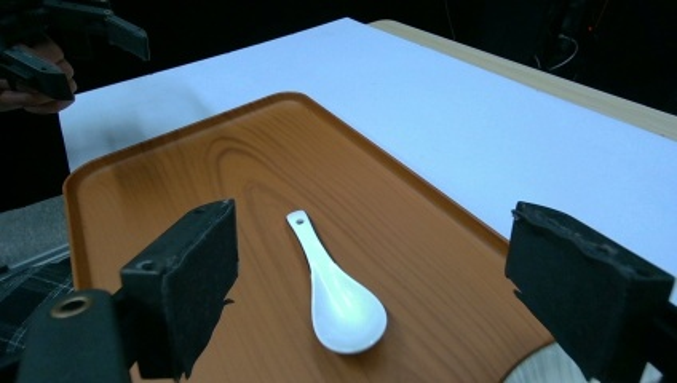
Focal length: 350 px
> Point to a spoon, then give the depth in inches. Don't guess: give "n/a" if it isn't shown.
(x=336, y=291), 9 inches
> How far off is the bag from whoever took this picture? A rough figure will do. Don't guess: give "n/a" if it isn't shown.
n/a
